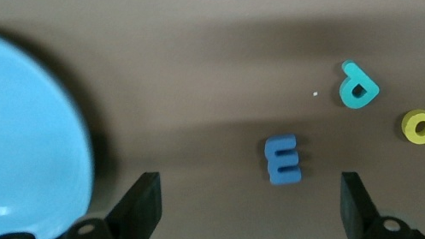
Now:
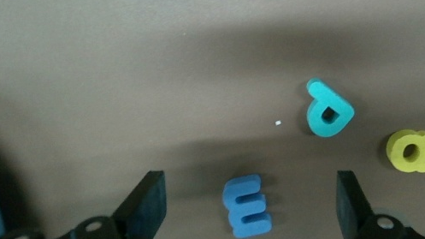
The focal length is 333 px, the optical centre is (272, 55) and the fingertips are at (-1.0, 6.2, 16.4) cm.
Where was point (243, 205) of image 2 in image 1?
[280, 158]
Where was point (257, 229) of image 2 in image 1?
[289, 178]
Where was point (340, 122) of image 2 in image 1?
[367, 97]
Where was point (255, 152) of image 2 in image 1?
[293, 116]
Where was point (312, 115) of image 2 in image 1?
[344, 89]
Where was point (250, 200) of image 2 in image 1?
[286, 155]
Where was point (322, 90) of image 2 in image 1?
[355, 70]
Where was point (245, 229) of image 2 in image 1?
[280, 177]
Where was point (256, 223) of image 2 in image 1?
[289, 173]
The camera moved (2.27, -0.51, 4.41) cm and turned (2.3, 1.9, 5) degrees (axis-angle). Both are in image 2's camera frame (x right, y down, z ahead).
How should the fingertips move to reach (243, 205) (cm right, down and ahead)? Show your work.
Match in image 1: (280, 158)
Lens distortion: small
Without the rotation = (280, 158) rotated by (-2.3, -1.9, -5) degrees = (279, 172)
Shift in x = 279 - 243 = 36 px
Pixels from centre = 279 - 272 = 7 px
Depth = (focal length * move right - pixels from centre * move ahead) / shift = (333 * 2.27 - 7 * 4.41) / 36 = (755.91 - 30.87) / 36 = 725.04 / 36 = 20.1 cm
Right of the camera = (x - centre x) * depth / focal length = (243 - 272) * 20.1 / 333 = -1.8 cm
Down from the camera = (y - centre y) * depth / focal length = (205 - 55) * 20.1 / 333 = 9.1 cm
Offset = (right, down, depth) - fingertips = (-1.8, 9.1, 20.1) - (-1.0, 6.2, 16.4) = (-0.8, 2.9, 3.7) cm
Between the fingers? no
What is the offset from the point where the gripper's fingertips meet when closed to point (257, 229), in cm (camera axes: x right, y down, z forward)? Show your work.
Match in image 1: (289, 178)
Lens distortion: small
Without the rotation = (289, 178) rotated by (-2.3, -1.9, -5) degrees = (290, 192)
Shift in y = 192 - 229 = -37 px
Pixels from centre = 192 - 55 = 137 px
Depth = (focal length * move down - pixels from centre * move ahead) / shift = (333 * (-0.51) - 137 * 4.41) / (-37) = (-169.83 - 604.17) / (-37) = -774 / (-37) = 20.9 cm
Right of the camera = (x - centre x) * depth / focal length = (257 - 272) * 20.9 / 333 = -0.9 cm
Down from the camera = (y - centre y) * depth / focal length = (229 - 55) * 20.9 / 333 = 10.9 cm
Offset = (right, down, depth) - fingertips = (-0.9, 10.9, 20.9) - (-1.0, 6.2, 16.4) = (0.1, 4.7, 4.5) cm
Between the fingers? no
